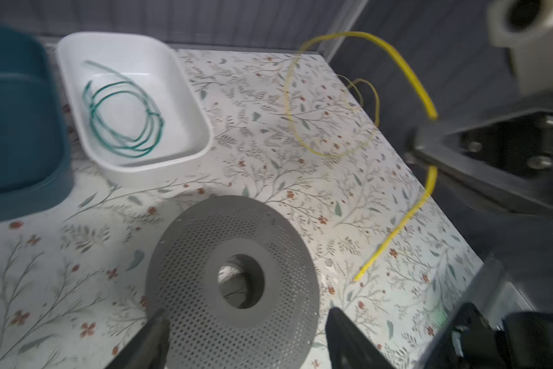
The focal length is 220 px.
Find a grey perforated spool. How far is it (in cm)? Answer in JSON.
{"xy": [232, 229], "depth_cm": 26.8}
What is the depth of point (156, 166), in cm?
27.2
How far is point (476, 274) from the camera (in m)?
0.49
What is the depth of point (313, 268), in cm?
28.2
